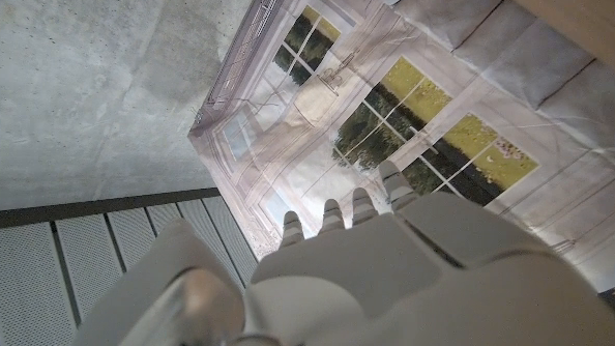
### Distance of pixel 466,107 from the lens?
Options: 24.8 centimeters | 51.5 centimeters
51.5 centimeters

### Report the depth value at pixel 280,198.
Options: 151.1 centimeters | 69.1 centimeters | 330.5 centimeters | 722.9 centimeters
69.1 centimeters

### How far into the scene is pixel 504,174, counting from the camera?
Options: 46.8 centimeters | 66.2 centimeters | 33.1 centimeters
46.8 centimeters

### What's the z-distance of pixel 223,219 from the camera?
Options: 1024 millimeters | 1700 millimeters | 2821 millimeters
1700 millimeters

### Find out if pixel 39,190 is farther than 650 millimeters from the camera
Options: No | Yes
Yes

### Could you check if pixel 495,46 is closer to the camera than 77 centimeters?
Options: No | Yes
Yes

